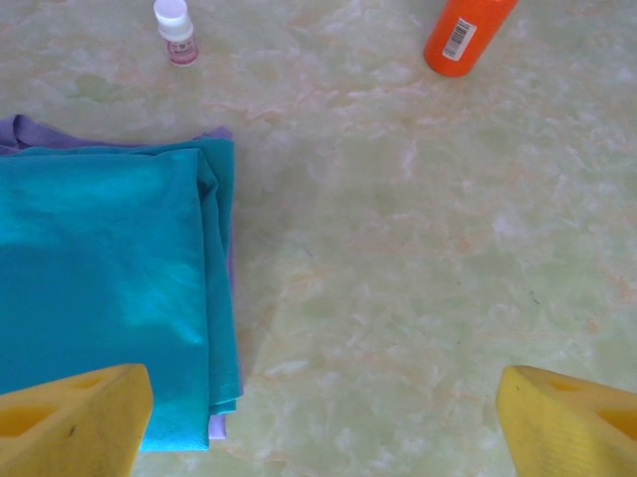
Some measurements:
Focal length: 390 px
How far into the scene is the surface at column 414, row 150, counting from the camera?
35 cm
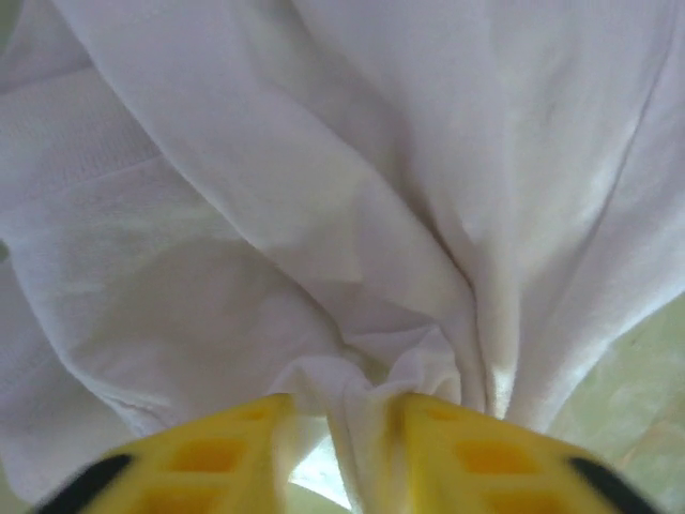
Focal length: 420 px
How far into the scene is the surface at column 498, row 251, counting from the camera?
12 cm
